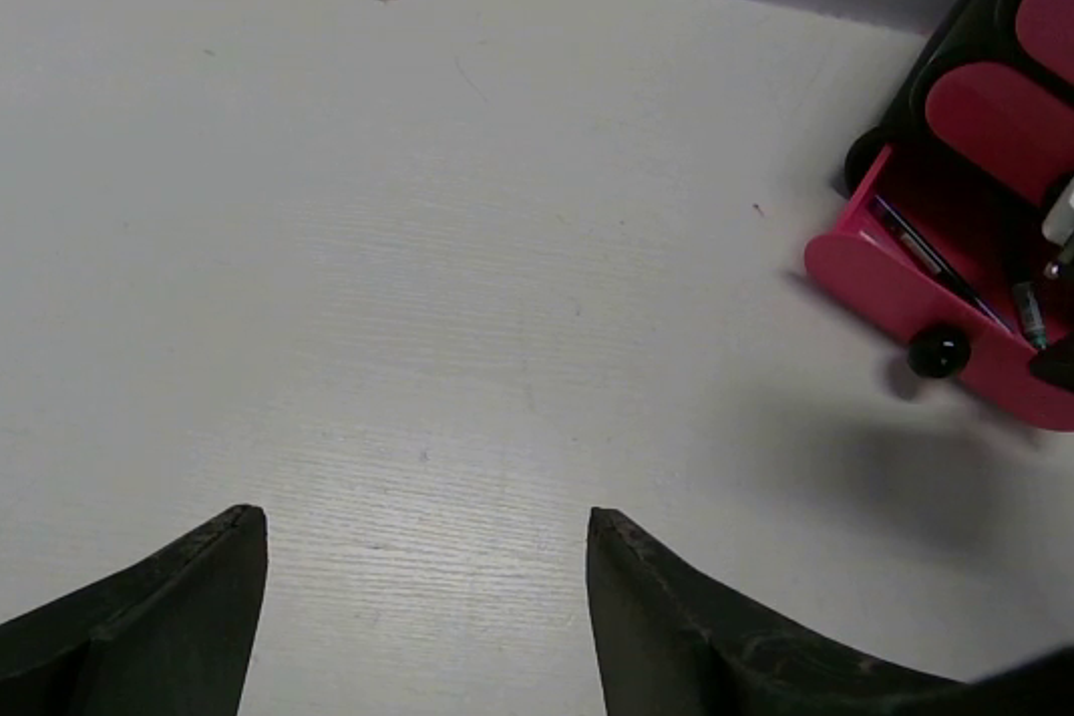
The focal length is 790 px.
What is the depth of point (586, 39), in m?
0.500
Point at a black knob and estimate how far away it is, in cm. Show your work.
Location: (938, 348)
Edges: (939, 324), (939, 377)
Size in pixels = 377 - 324 = 53 px
Physical size: about 2.8 cm
Depth = focal length * physical size / size in pixels = 790 * 2.8 / 53 = 41.7 cm
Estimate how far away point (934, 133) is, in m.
0.425
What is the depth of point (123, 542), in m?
0.364
